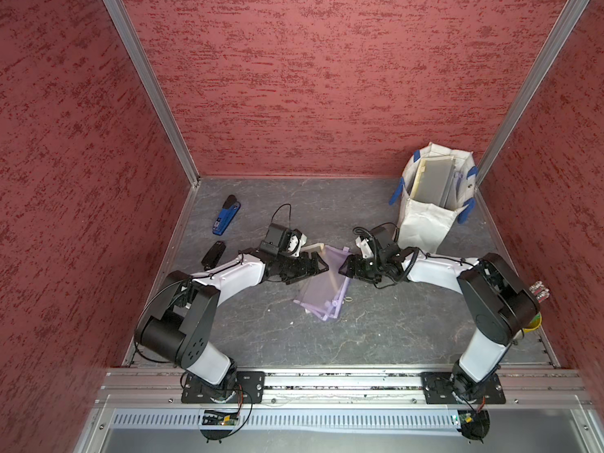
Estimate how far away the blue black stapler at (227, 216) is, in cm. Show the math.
Physical size ~ 15.4 cm
Opposite edges: (218, 234), (236, 197)
Apparent size = sqrt((236 - 218)**2 + (234 - 197)**2) = 41 px
Focal length ~ 300 px
Distance from the camera = focal length * physical size / apparent size = 300 * 15.4 / 41 = 112.7 cm
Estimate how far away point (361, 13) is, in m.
0.79
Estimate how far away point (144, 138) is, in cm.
92.6
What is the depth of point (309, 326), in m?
0.85
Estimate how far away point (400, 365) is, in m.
0.80
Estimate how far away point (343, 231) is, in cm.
106.7
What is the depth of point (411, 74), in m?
0.92
